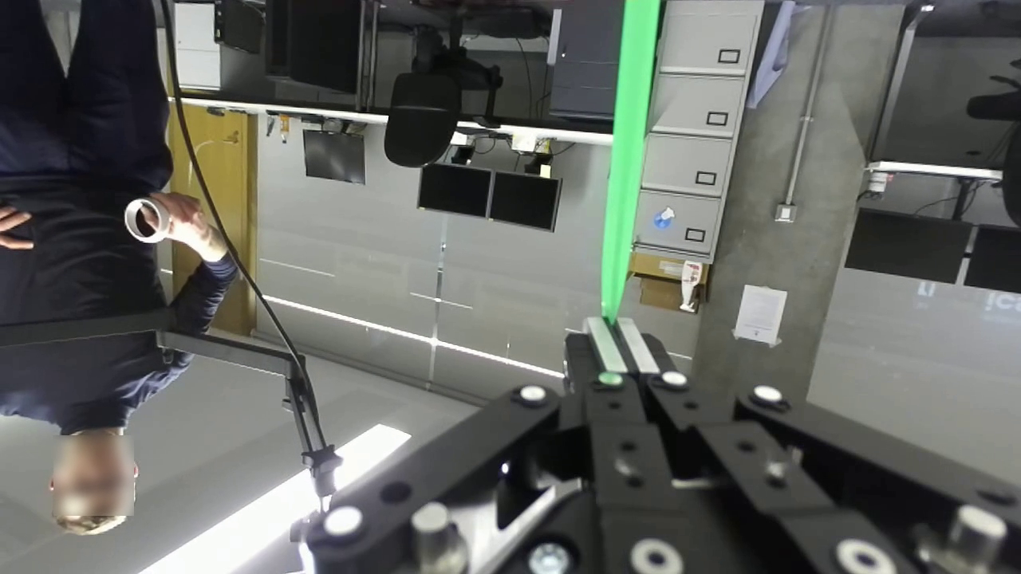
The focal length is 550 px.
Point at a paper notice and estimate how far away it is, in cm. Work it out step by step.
Position in the image: (759, 314)
Endpoints: (755, 341), (768, 287)
Size in the image = sqrt((768 - 755)^2 + (341 - 287)^2) = 56 px
True size: about 30.5 cm
Distance from the camera = focal length * true size / size in the image = 550 * 30.5 / 56 = 299.6 cm
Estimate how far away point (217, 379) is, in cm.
339.3
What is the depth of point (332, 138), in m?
4.077
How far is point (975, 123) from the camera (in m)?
2.660
